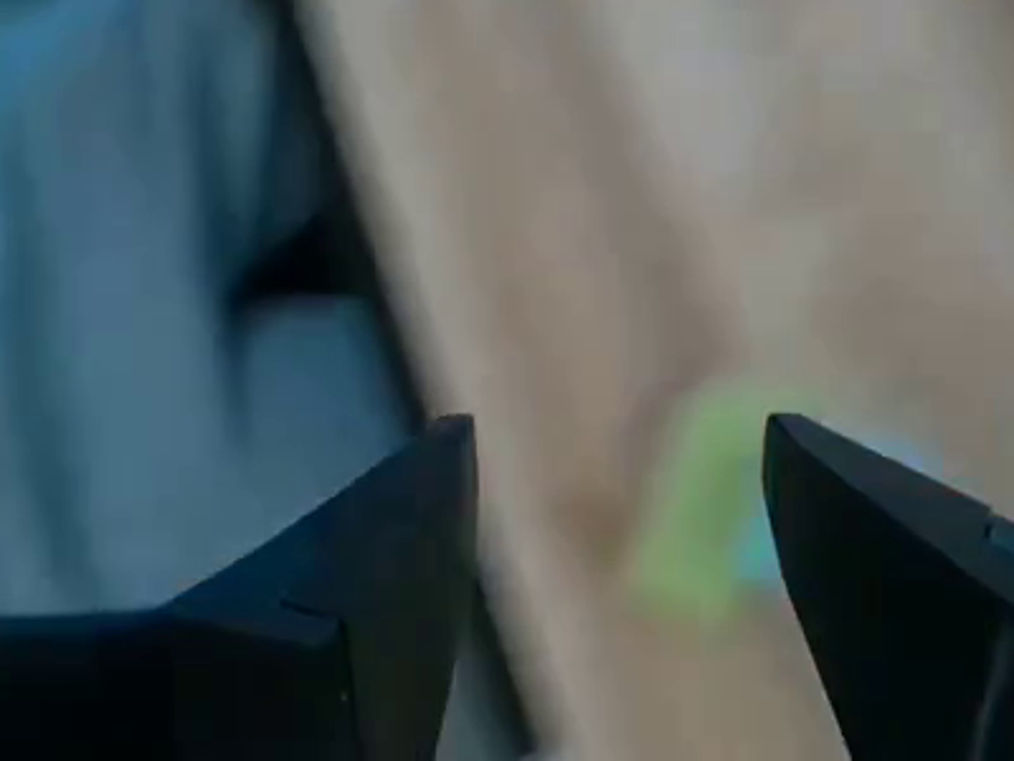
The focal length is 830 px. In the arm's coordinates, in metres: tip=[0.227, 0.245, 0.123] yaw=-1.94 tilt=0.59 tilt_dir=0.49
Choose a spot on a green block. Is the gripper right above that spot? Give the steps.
Green block: at (703, 500)
Where the gripper would land: (808, 382)
Offset right in the picture ~ -0.028 m
Offset up in the picture ~ -0.035 m
Picture right, in the arm's axes = (cos(yaw), sin(yaw)) = (cos(-1.94), sin(-1.94)) = (-0.361, -0.933)
Picture up, in the arm's axes = (-sin(yaw), cos(yaw)) = (0.933, -0.361)
Move = offset right * picture right + offset up * picture up = -0.028 * (-0.361, -0.933) + (-0.035) * (0.933, -0.361) = (-0.023, 0.039) m
New position = tip + move = (0.227, 0.245) + (-0.023, 0.039) = (0.204, 0.284) m
Length of the move = sqrt((-0.023)**2 + 0.039**2) = 0.045 m
Lined up (within 0.02 m)? 0.045 >= 0.02, so no
